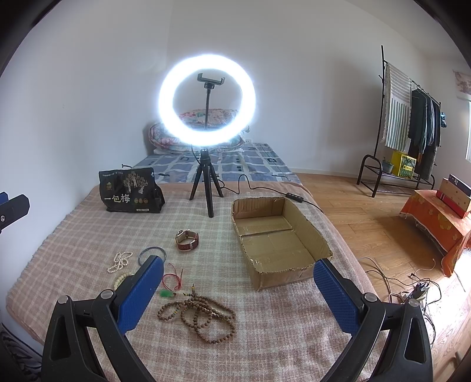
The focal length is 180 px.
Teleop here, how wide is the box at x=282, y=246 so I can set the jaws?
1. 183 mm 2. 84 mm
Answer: 1
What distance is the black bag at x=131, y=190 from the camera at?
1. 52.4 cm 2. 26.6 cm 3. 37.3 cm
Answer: 1
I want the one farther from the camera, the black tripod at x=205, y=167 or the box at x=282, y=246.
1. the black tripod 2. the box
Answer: 1
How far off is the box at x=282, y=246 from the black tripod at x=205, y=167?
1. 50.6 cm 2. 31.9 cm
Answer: 2
